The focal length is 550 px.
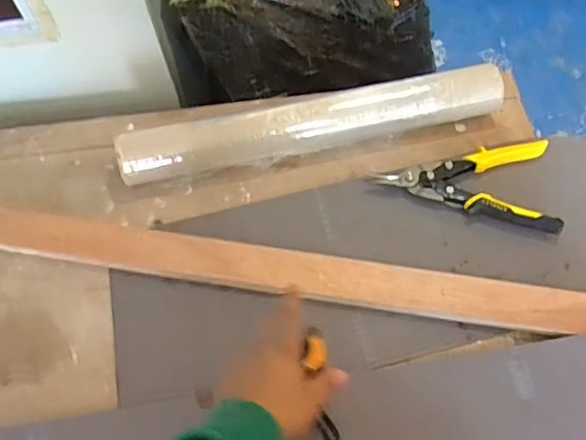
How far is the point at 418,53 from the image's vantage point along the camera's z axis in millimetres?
1032

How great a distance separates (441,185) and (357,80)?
0.332 meters

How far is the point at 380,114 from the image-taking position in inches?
28.96

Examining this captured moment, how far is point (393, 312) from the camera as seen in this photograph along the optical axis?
62.8 centimetres

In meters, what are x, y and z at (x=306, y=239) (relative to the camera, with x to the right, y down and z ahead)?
(0.017, 0.025, 0.698)

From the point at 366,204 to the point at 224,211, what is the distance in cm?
18.9

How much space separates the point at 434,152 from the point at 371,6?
28.7cm

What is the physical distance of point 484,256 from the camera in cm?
66.6

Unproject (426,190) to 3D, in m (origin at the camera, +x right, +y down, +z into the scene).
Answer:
(0.172, -0.038, 0.709)

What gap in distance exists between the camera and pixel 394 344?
0.618 meters

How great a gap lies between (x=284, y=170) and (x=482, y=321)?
1.076ft

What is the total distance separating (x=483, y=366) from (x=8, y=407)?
526 mm

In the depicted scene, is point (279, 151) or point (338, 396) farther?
point (279, 151)

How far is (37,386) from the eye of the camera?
0.628m

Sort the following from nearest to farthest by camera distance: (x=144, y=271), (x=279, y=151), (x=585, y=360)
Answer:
(x=585, y=360) < (x=144, y=271) < (x=279, y=151)

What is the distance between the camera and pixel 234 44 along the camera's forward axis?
0.781 metres

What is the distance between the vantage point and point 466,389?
1.956 ft

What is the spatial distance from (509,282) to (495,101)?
0.257 meters

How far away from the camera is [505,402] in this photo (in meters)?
0.583

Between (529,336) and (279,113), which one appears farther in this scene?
(279,113)

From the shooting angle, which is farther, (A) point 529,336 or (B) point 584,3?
(B) point 584,3

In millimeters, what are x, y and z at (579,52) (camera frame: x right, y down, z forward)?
(1032, -604, 1962)

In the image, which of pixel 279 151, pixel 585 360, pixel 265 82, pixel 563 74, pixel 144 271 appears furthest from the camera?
pixel 563 74
